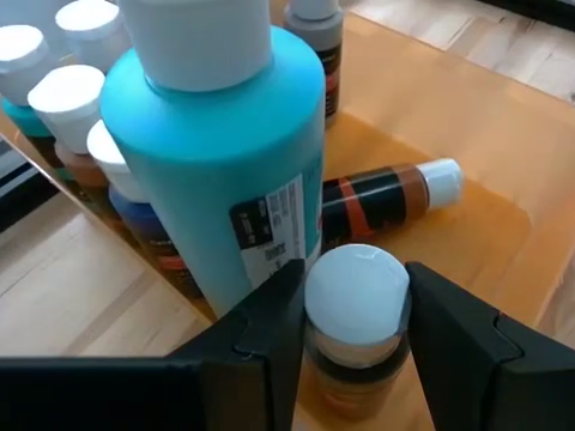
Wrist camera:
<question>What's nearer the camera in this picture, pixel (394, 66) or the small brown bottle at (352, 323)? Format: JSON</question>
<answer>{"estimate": "small brown bottle at (352, 323)"}</answer>
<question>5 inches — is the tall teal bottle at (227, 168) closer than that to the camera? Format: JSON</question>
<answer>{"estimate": true}</answer>
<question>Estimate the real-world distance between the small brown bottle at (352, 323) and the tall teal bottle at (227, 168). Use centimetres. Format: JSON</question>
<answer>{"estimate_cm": 4}</answer>
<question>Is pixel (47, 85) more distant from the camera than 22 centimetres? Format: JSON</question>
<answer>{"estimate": false}</answer>
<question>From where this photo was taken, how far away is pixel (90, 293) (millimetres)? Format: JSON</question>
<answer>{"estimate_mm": 209}</answer>
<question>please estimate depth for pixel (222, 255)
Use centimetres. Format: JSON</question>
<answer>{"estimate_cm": 10}</answer>
